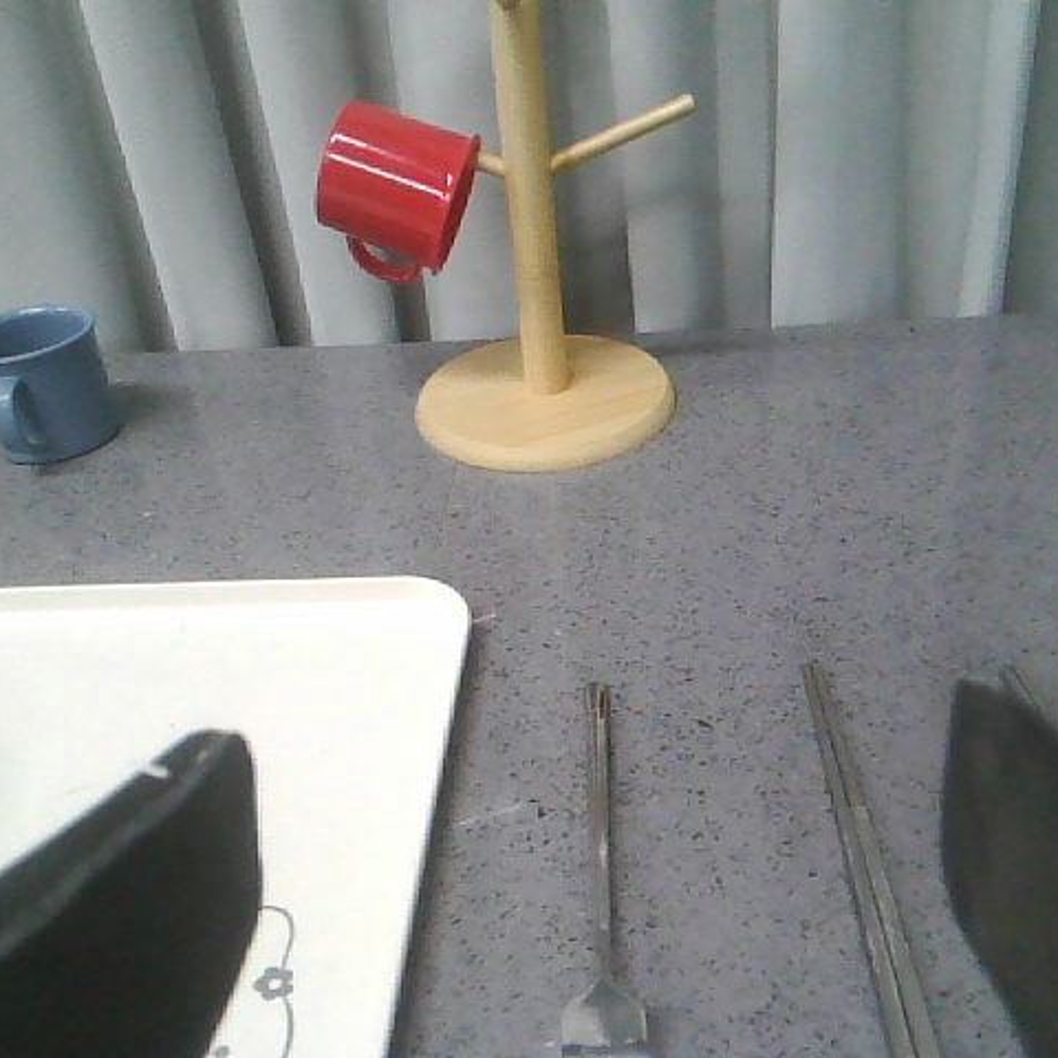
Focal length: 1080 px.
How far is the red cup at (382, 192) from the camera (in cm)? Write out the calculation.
Real size: about 7.2 cm
Opposite edges: (319, 172), (461, 217)
Size in pixels = sqrt((461 - 319)^2 + (217 - 172)^2) = 149 px
Depth = focal length * real size / size in pixels = 1080 * 7.2 / 149 = 52.2 cm
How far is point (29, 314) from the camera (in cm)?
62.5
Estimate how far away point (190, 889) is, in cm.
9.9
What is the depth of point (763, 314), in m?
0.714
